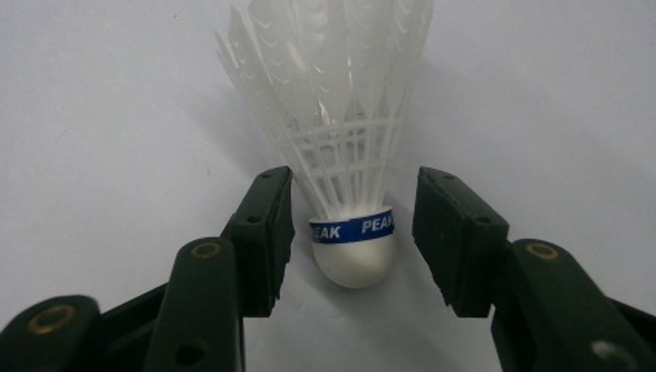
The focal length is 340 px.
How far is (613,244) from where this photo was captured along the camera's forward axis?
0.115 meters

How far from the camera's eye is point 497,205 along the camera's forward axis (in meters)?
0.118

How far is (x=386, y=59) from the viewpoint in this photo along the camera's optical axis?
73 millimetres

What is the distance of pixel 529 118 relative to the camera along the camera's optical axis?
12.3 centimetres

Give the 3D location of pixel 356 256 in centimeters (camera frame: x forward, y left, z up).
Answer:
(8.3, -0.7, -1.7)

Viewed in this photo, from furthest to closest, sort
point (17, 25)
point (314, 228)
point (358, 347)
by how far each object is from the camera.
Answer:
point (17, 25) → point (358, 347) → point (314, 228)

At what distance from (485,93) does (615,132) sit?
0.159 feet

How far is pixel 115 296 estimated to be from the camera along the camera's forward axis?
0.115 metres

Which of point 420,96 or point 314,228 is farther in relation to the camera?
point 420,96

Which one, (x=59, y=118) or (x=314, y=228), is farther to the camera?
(x=59, y=118)

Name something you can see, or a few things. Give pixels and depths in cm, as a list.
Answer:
- white feather shuttlecock (341, 117): 7.6 cm

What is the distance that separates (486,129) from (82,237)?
15.1 centimetres

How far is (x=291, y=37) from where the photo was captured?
2.86 inches

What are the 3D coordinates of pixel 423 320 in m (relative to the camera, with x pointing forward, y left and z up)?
(0.112, -0.032, -0.044)

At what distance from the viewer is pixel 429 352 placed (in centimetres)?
11.0

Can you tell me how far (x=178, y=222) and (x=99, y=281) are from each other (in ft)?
0.109

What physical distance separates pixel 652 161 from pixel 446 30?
8.7 centimetres

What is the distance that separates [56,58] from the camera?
130mm
